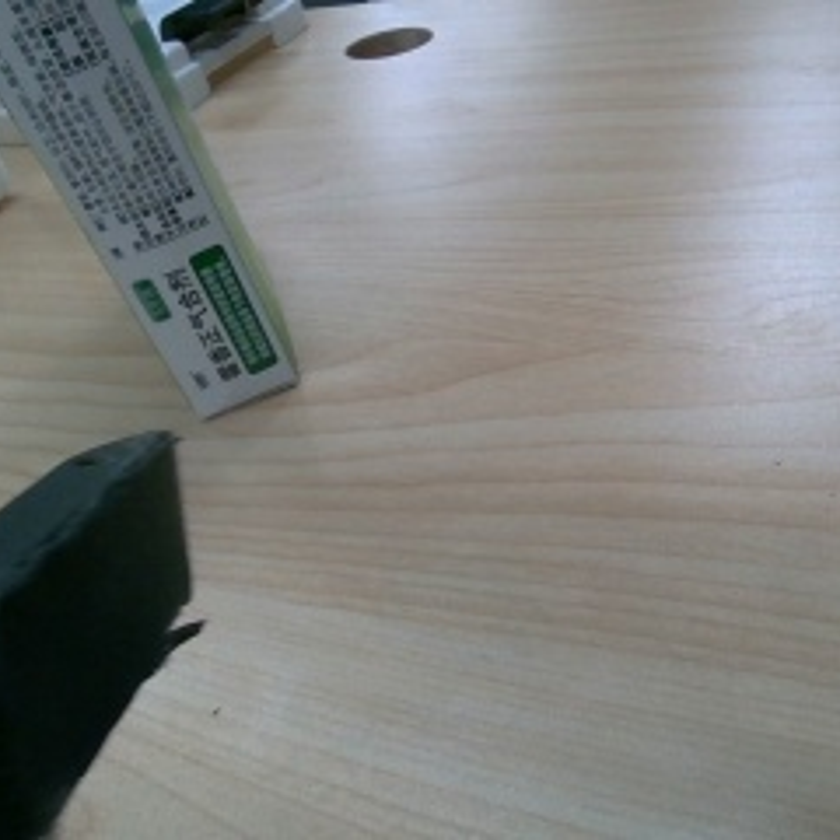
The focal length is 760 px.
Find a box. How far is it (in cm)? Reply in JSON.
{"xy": [124, 187], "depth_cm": 15.7}
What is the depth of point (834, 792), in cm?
11.0
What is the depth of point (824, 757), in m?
0.113
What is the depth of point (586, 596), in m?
0.141
